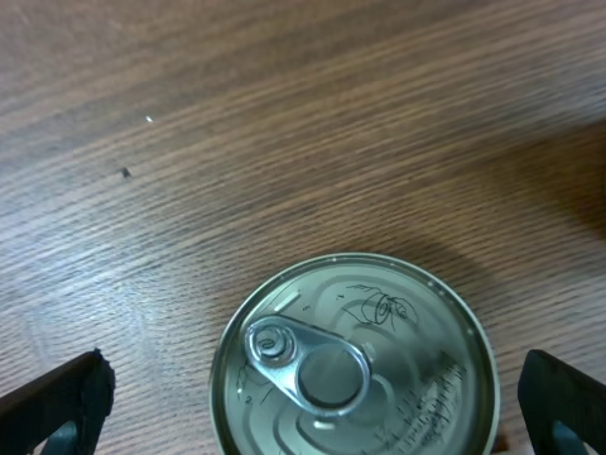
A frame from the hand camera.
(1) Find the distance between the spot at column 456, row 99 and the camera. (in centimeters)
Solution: 14.2 centimeters
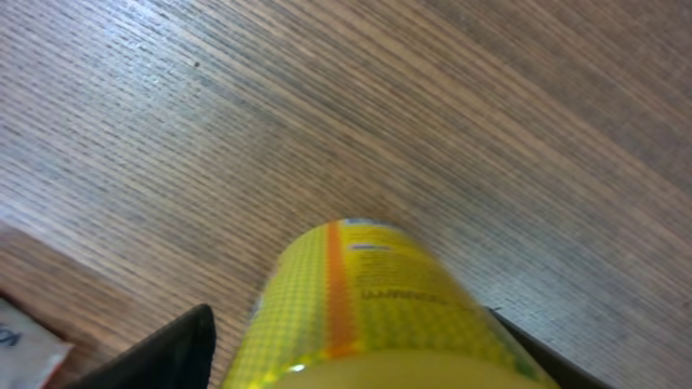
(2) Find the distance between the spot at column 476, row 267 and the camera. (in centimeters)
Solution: 11.7 centimeters
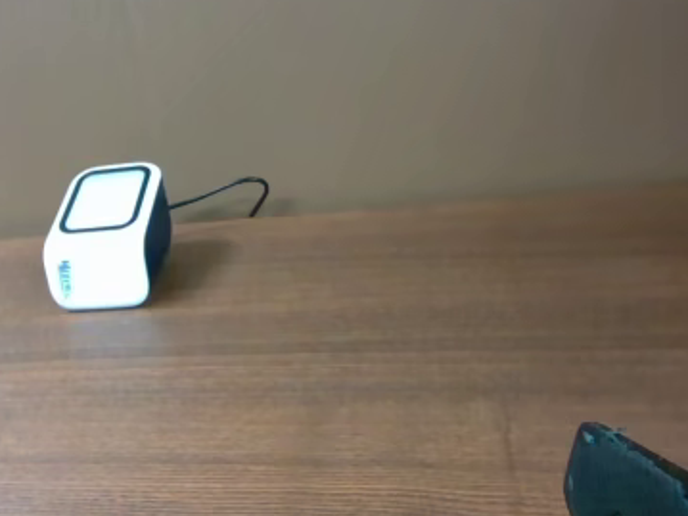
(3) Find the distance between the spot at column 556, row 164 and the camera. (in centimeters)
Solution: 62.1 centimeters
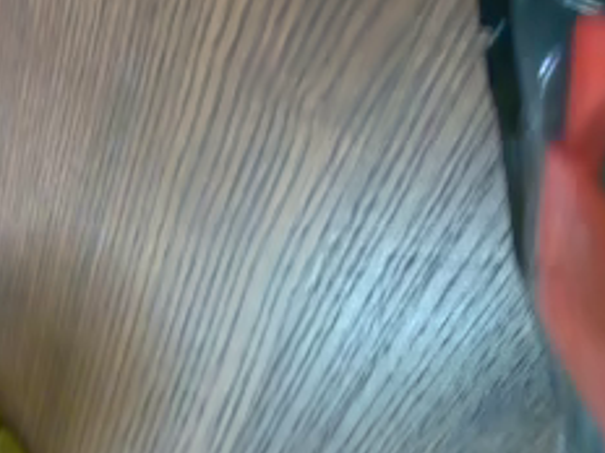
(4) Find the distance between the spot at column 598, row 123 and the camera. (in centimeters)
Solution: 10.2 centimeters
